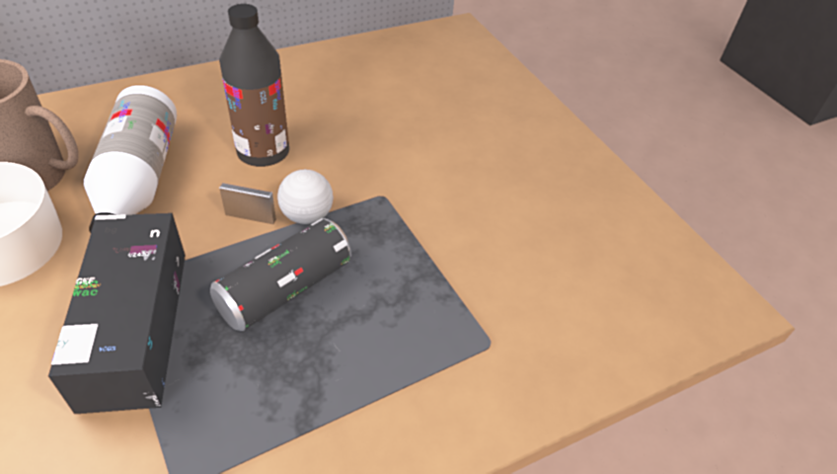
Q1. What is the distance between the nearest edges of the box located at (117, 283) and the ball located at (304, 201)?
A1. 106 millimetres

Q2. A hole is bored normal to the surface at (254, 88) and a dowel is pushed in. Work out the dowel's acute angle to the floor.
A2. 0 deg

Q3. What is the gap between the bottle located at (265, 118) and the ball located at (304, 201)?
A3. 71 millimetres

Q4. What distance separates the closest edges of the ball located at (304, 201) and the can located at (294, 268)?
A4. 16 millimetres

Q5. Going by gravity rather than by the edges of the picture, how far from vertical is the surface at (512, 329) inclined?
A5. 90 deg

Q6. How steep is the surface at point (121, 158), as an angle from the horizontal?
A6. 14 deg

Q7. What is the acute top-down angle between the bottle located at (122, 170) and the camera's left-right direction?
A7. 86 deg

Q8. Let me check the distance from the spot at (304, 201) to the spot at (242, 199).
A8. 74 millimetres

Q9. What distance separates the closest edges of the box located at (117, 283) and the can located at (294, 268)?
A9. 37 millimetres

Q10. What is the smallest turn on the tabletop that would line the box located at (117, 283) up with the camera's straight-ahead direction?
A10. 11 deg

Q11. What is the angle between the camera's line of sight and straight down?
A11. 43 deg

